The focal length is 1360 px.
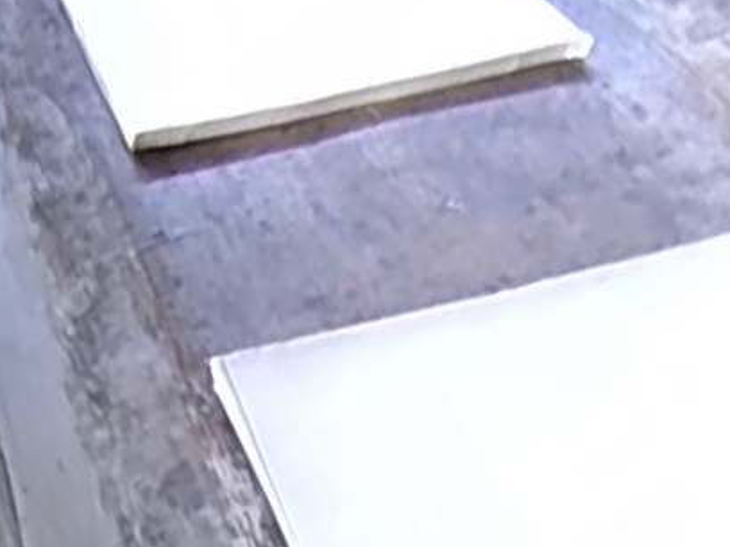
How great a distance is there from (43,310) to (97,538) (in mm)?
141

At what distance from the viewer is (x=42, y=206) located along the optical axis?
706 mm

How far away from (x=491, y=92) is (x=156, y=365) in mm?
276

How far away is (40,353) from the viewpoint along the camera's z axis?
62.3 cm

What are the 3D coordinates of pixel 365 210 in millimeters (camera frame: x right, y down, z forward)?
(-1, -33, 702)

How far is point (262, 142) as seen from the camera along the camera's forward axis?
2.468 ft

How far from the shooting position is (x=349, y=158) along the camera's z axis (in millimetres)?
738

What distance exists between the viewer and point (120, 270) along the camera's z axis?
66.7 centimetres

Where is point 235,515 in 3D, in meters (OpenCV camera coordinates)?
(-0.053, 0.096, 0.554)

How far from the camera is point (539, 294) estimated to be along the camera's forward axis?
2.076ft

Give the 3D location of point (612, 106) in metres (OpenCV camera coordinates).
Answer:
(0.136, -0.094, 0.772)

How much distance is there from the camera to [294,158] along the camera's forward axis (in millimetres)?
741

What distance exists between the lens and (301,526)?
536mm

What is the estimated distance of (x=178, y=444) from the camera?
58.3cm

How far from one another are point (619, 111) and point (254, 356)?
0.926ft

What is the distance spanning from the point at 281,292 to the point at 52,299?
0.363 ft
